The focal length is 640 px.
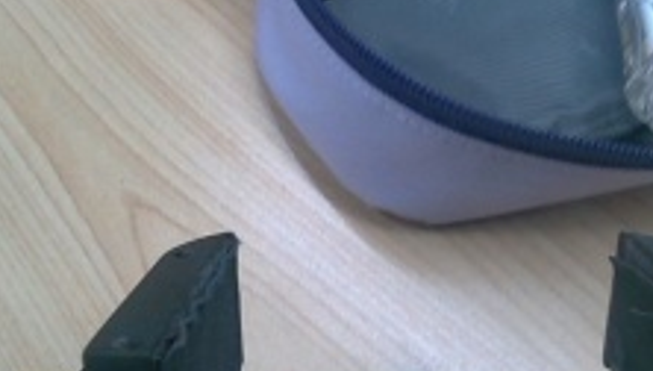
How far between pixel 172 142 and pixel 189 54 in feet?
0.119

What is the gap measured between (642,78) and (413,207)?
0.069 meters

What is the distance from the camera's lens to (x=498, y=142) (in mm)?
137

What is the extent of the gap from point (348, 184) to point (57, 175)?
82 millimetres

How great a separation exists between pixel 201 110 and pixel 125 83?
0.027 meters

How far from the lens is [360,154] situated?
0.158 m

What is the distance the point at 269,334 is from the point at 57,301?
54 millimetres

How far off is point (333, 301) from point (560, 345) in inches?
2.17

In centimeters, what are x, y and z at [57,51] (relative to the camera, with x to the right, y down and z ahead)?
(-8.5, -4.2, 21.3)

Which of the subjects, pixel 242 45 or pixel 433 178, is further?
pixel 242 45

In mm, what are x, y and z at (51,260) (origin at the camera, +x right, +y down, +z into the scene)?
(-70, 20, 167)

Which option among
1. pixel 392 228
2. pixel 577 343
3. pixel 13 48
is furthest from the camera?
pixel 13 48

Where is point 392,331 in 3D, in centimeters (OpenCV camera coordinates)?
(1.6, 3.5, 15.0)

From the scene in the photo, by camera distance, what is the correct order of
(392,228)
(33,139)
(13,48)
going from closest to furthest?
1. (392,228)
2. (33,139)
3. (13,48)

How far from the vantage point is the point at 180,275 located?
8.8cm

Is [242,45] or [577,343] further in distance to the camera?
[242,45]

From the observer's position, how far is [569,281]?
15.5 centimetres

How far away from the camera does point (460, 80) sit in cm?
18.3

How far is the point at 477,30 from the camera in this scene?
0.200 m

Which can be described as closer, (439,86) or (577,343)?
(577,343)

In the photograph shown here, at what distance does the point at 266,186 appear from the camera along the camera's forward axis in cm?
17.7

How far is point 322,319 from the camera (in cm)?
15.3

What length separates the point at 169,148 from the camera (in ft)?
0.614
